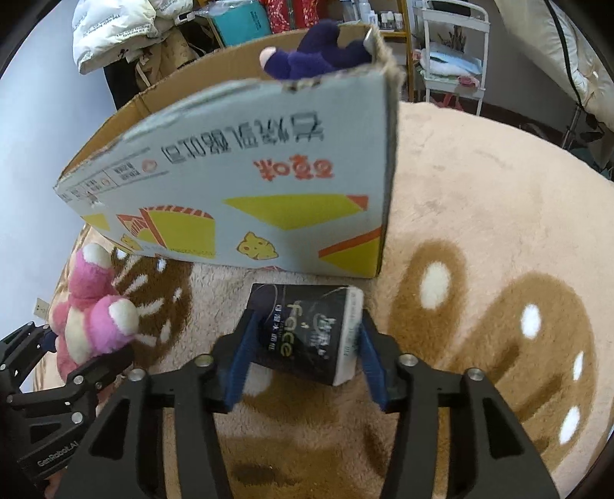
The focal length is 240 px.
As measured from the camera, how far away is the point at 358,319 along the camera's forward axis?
10.5cm

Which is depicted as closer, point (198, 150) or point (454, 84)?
point (198, 150)

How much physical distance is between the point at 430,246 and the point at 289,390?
0.120 metres

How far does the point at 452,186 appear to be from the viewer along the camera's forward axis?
151mm

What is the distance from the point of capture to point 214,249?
0.133 m

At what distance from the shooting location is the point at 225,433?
4.33 inches

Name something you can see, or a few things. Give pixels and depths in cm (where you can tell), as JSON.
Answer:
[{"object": "bear", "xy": [94, 307]}, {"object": "dark purple plush toy", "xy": [326, 56], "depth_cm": 8.3}]

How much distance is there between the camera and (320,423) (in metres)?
0.103

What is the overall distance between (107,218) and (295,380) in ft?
0.545

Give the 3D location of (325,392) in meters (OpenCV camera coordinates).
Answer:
(0.011, 0.074, 0.112)

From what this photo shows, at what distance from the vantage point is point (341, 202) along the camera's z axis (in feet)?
0.264

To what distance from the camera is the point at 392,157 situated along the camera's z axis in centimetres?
6.1

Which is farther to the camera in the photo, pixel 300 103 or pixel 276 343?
pixel 276 343

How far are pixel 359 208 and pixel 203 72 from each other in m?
0.195

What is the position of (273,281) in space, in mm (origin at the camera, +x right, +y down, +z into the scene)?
(-20, 17, 147)

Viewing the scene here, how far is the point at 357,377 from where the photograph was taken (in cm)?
11.1

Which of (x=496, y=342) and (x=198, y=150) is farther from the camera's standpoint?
(x=496, y=342)

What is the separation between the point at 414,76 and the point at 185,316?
92.9 centimetres
